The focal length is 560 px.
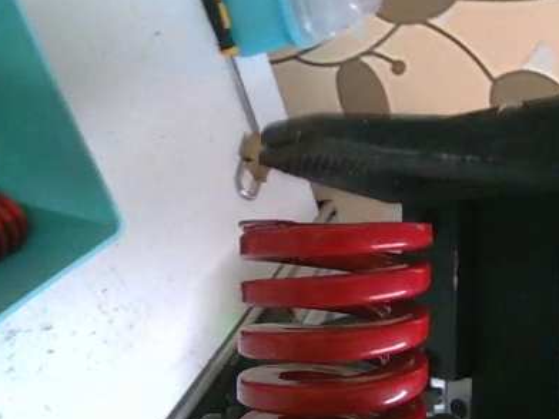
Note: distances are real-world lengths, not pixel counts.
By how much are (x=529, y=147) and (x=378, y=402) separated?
0.168ft

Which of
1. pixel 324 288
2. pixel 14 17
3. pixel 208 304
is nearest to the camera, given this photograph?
pixel 324 288

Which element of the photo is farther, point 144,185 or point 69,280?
point 144,185

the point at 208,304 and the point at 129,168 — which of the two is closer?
the point at 129,168

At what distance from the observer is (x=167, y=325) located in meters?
0.392

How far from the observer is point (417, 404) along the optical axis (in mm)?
83

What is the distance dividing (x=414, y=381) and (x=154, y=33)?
1.370 ft

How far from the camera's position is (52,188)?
0.267m

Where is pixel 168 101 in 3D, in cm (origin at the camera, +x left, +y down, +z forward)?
(8.4, -8.2, 44.7)

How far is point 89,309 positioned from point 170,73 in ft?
0.685

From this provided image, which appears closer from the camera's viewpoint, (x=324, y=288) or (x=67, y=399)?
(x=324, y=288)

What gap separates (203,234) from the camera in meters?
0.454

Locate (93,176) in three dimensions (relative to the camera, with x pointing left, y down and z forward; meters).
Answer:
(0.082, -0.014, 0.258)

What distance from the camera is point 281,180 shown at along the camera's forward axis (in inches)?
23.67

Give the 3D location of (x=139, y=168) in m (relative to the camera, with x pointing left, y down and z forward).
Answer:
(0.096, -0.027, 0.399)

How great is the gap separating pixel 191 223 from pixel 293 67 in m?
0.310

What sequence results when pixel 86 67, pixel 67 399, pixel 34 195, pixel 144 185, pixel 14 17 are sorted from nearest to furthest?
pixel 14 17, pixel 34 195, pixel 67 399, pixel 86 67, pixel 144 185

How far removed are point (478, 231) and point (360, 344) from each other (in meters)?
0.066

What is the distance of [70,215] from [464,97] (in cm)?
47.8

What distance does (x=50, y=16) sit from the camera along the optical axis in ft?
1.167

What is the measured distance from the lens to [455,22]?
0.593 m

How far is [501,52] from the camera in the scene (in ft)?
1.917

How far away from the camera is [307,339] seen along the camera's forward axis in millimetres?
79
